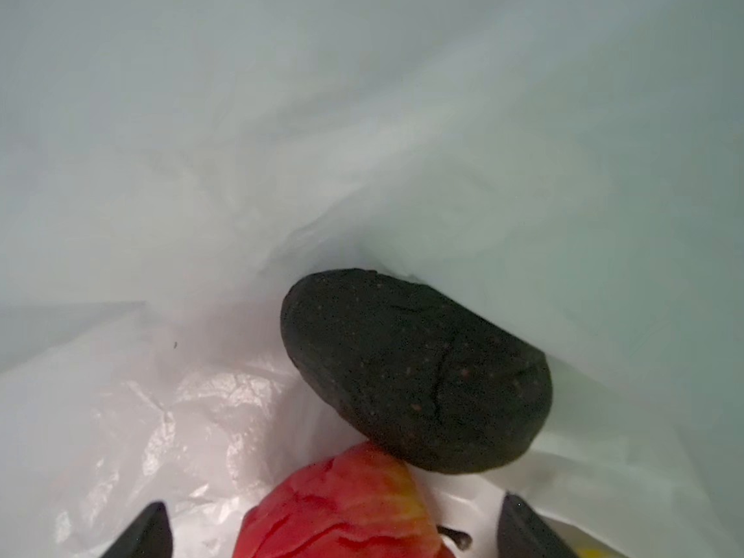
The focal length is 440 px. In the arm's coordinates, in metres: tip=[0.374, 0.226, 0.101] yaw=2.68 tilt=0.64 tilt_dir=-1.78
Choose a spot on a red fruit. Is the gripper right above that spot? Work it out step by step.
Red fruit: pixel (342, 544)
Spot straight below the gripper: (351, 457)
Offset right in the picture ≈ -0.001 m
Offset up in the picture ≈ -0.018 m
Picture right, in the arm's axes = (cos(yaw), sin(yaw)) = (cos(2.68), sin(2.68)) = (-0.895, 0.445)
Picture up, in the arm's axes = (-sin(yaw), cos(yaw)) = (-0.445, -0.895)
Move = offset right × picture right + offset up × picture up = -0.001 × (-0.895, 0.445) + (-0.018) × (-0.445, -0.895) = (0.009, 0.016) m
Target = tip + move = (0.374, 0.226) + (0.009, 0.016) = (0.383, 0.242) m
Length of the move = √(0.009² + 0.016²) = 0.018 m
Lined up (within 0.02 m)? 0.018 < 0.02, so yes
